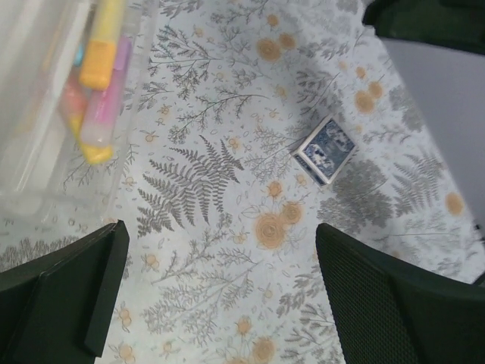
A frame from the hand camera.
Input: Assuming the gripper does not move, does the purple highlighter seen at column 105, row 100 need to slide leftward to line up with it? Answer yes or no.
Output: No
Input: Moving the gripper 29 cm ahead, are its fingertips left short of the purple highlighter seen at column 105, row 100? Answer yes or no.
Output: No
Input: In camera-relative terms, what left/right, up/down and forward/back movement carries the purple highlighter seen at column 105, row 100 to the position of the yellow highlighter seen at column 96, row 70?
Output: 0.3 cm left, 2.1 cm up, 1.3 cm back
